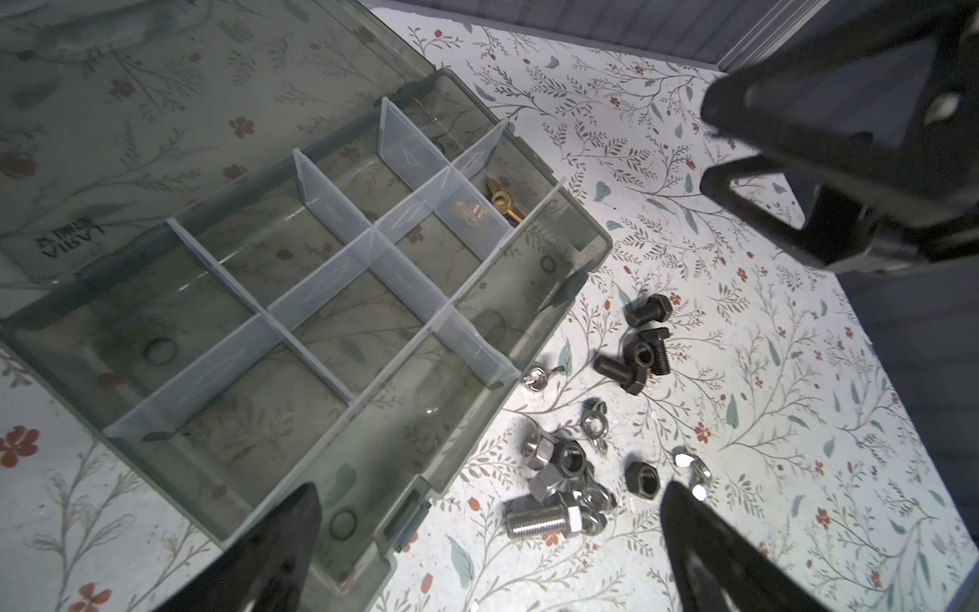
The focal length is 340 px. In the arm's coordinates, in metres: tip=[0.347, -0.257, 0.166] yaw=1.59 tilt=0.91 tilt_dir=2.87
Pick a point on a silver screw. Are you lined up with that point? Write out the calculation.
Silver screw: at (540, 516)
Where the gripper would land, going straight down: (411, 475)
Offset right in the image: about 0.087 m
Offset up in the image: about -0.025 m
Image right, in the arm's axes = (cos(yaw), sin(yaw)) = (cos(1.59), sin(1.59)) = (-0.019, 1.000)
Image up, in the arm's axes = (-sin(yaw), cos(yaw)) = (-1.000, -0.019)
Move = offset right * image right + offset up * image up = 0.087 * (-0.019, 1.000) + (-0.025) * (-1.000, -0.019) = (0.023, 0.087) m
Goal = tip + move = (0.347, -0.257) + (0.023, 0.087) = (0.370, -0.170) m
Length of the move = sqrt(0.023^2 + 0.087^2) = 0.090 m
Lined up (within 0.02 m)? 0.090 >= 0.02, so no
